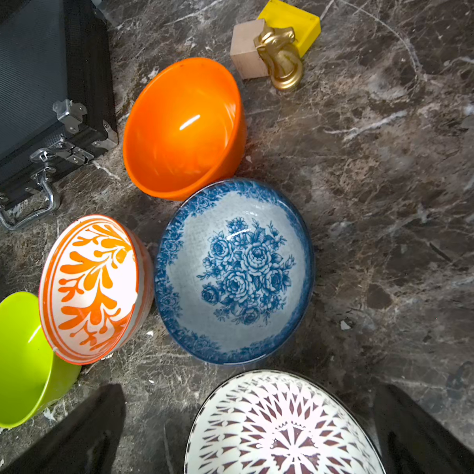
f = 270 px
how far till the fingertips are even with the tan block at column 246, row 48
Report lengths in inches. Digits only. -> 8.7
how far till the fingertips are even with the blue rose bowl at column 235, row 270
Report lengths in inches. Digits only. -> 5.1
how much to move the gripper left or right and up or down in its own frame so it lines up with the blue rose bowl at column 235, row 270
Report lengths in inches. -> left: 0.4, down: 1.2
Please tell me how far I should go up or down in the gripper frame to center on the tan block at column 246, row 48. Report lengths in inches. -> up: 5.0
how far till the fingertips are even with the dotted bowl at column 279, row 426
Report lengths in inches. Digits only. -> 2.0
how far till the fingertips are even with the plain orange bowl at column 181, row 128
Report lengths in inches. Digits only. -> 8.1
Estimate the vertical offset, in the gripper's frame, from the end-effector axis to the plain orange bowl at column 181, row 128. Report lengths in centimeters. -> up: 6.7
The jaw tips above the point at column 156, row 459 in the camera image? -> yes
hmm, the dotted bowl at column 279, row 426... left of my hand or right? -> right
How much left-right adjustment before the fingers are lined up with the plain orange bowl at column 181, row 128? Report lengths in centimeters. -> left: 6.1
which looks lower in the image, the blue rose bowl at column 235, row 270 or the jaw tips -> the jaw tips
